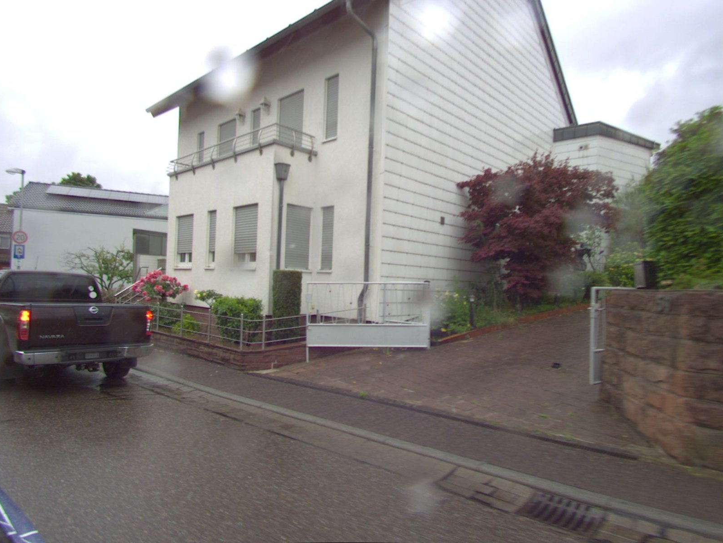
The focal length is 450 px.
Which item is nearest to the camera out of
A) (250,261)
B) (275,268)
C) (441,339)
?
(441,339)

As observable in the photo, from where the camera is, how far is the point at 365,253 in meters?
9.32

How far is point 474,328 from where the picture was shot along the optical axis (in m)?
9.39

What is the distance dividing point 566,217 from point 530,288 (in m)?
1.83

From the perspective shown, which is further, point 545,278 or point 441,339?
point 545,278

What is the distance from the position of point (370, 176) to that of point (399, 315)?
2.86m

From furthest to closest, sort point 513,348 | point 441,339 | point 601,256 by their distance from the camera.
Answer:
point 601,256, point 441,339, point 513,348

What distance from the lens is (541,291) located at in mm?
10456

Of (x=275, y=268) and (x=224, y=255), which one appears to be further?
(x=224, y=255)

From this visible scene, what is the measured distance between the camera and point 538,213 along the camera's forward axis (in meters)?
9.68

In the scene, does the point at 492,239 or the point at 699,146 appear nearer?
the point at 699,146

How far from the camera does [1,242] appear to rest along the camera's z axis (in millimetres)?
36634

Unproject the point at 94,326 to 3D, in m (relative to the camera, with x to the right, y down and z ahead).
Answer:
(-3.75, 0.75, 6.22)

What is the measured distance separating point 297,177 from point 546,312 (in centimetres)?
649

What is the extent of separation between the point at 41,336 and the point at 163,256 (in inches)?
403

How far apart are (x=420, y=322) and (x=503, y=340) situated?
1.70 m

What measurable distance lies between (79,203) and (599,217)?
29.0 m

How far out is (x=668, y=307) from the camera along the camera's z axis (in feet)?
35.5

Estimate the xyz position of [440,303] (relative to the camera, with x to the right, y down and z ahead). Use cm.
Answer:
(163, 64, 932)

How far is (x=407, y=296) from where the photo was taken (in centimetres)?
986

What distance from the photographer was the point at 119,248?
2729 cm

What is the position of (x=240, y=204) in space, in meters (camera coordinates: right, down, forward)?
(-2.87, -1.54, 10.61)

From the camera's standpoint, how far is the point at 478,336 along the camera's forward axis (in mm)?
9178
